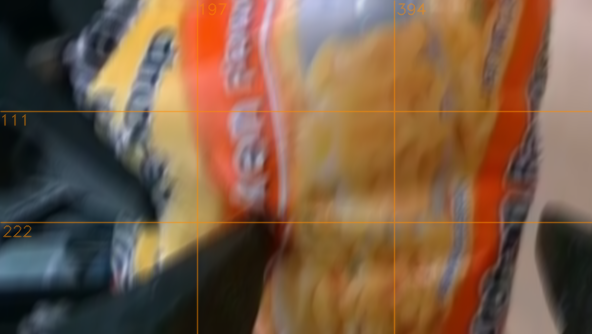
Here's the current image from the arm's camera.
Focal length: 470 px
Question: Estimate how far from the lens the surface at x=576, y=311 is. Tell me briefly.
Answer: Looks like 8.4 cm.

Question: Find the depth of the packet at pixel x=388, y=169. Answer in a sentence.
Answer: The camera is 9.5 cm from the packet at pixel x=388, y=169.

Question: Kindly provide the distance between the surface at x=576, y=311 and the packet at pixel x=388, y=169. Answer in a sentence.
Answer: They're about 4.5 cm apart.

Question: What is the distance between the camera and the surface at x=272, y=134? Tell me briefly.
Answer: Depth: 10.1 cm.

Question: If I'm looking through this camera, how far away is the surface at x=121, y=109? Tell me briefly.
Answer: Around 11.5 cm.

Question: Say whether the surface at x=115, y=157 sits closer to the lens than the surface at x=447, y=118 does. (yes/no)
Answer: No.

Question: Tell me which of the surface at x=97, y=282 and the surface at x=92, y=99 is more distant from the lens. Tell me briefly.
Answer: The surface at x=97, y=282, by depth.

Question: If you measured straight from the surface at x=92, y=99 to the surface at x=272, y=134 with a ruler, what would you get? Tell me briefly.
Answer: About 4.9 cm.

